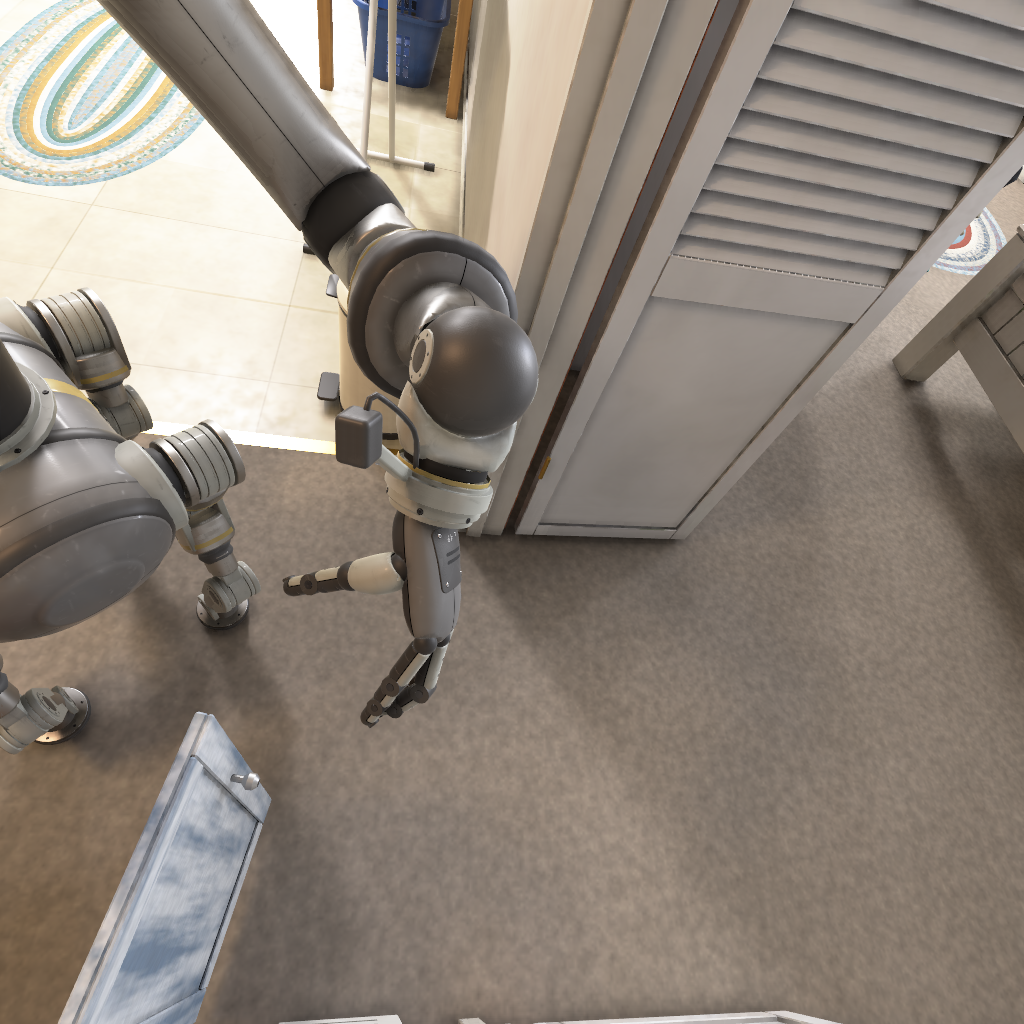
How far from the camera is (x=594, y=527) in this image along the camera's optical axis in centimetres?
148.8

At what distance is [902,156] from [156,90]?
2.515 m

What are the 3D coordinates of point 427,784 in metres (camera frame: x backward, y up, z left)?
(-1.143, -0.516, 0.160)

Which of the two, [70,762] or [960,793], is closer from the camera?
[70,762]

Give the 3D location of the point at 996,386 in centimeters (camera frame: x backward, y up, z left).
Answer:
(-191.2, 39.7, -153.4)

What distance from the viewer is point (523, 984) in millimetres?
1011

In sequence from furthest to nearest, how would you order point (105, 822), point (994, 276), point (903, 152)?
1. point (994, 276)
2. point (105, 822)
3. point (903, 152)

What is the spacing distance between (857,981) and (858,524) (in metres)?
1.127

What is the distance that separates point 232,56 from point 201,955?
1.028 m

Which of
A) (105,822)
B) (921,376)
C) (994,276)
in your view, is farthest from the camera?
(921,376)

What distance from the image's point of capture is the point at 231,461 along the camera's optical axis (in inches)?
33.60

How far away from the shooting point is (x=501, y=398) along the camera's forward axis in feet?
1.067

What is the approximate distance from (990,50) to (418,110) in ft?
7.807

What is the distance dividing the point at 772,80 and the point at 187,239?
172.0cm

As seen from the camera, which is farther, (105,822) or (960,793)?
(960,793)

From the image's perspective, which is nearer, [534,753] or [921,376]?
[534,753]

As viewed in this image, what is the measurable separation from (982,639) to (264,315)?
2.175m

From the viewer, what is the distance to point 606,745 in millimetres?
1259

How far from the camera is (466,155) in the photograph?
7.361 feet

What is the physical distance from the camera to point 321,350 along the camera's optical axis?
5.511ft

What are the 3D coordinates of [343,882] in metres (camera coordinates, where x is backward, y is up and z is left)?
(-1.032, -0.633, 0.288)

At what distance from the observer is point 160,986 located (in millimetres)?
658

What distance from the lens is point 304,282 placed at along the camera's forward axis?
1.813 meters
